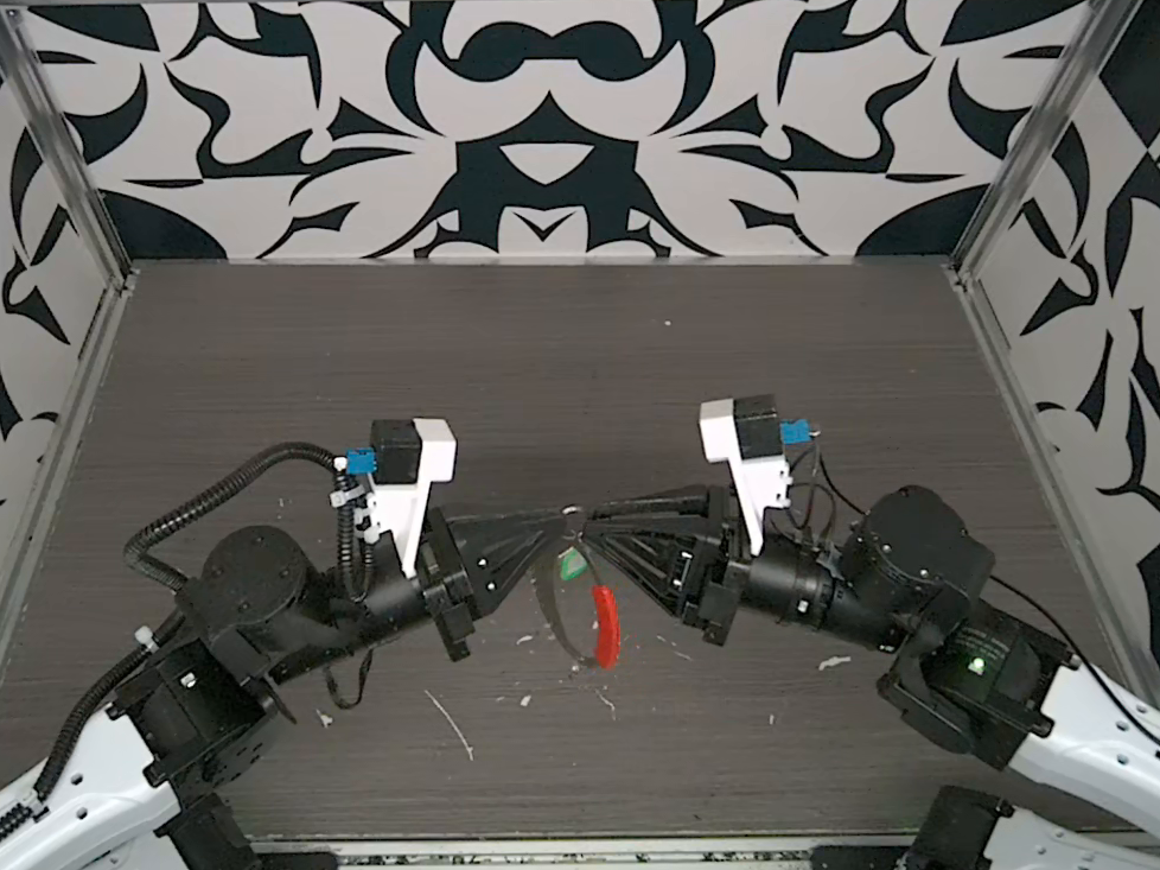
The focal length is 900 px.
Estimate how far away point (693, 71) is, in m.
1.063
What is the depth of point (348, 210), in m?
1.205
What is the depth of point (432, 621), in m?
0.535
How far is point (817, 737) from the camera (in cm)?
84.1
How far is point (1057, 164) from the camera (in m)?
1.097
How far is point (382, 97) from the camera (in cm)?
108.4
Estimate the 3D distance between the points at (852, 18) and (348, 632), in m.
0.866
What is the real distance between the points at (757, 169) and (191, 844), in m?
0.970
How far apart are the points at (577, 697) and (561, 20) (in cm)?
71.9
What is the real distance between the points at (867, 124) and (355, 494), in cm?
88.5
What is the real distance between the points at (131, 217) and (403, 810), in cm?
84.0
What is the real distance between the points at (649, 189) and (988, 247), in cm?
47.2
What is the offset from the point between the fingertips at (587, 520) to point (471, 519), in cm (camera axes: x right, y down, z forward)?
-7.6, -0.5, -2.5
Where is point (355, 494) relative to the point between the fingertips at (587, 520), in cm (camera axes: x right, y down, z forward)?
-14.3, -2.8, -7.0
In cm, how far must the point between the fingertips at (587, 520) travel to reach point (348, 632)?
16.9
